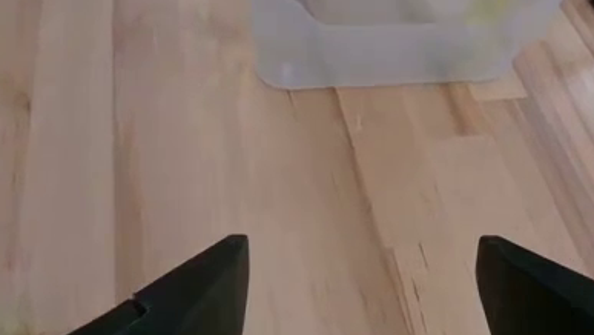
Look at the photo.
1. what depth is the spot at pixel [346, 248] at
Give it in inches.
Around 10.5 in.
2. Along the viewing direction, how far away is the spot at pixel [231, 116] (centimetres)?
Around 30.9 cm.
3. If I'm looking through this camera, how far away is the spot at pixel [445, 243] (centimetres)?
Around 27.3 cm.
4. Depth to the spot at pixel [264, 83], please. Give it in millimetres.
Around 325 mm.
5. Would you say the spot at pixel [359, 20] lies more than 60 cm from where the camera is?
No.
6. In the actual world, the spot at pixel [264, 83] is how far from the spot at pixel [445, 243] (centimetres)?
Around 15.0 cm.
